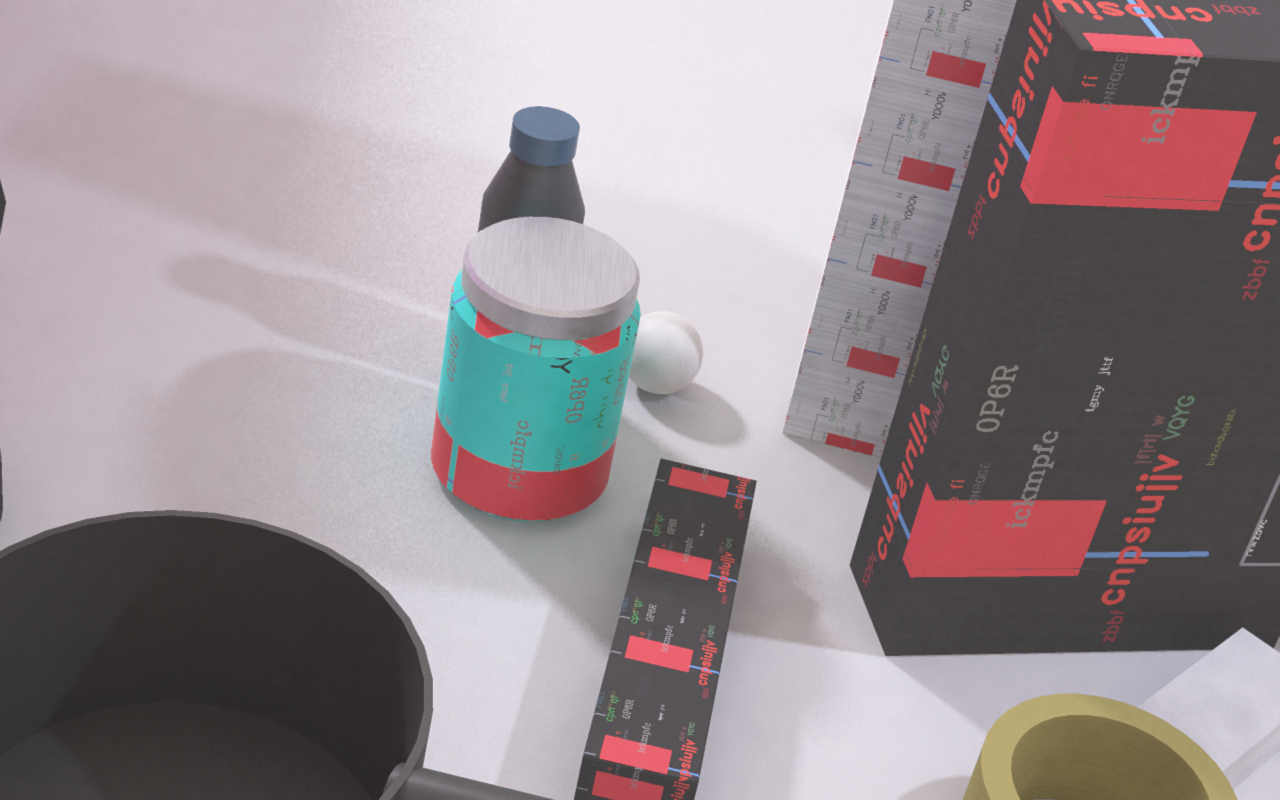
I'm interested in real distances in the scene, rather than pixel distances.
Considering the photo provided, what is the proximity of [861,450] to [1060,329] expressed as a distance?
218 millimetres

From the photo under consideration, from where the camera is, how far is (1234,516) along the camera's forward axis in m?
0.855

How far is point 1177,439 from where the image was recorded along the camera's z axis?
2.693ft

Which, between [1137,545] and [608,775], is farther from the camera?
[1137,545]

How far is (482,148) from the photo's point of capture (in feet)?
3.781

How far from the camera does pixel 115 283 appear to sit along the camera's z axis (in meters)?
0.993

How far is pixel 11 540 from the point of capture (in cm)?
83.9

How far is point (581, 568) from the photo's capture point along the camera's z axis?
882 millimetres

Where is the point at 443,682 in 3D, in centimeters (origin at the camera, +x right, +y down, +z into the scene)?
(-7.8, 11.2, 81.4)

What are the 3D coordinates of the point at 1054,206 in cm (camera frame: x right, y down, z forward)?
(14.9, -7.0, 73.7)

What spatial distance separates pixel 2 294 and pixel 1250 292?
22.38 inches

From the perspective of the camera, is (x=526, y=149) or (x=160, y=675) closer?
(x=160, y=675)

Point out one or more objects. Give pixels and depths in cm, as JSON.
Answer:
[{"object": "jar", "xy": [535, 368], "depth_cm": 84.3}, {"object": "box", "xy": [669, 639], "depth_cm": 80.0}]

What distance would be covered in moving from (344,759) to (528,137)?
287 mm

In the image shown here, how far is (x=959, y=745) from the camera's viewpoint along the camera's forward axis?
2.732 ft

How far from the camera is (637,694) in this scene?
0.773 metres

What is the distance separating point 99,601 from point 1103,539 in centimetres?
40.3

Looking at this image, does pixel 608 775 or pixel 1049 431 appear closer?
pixel 608 775
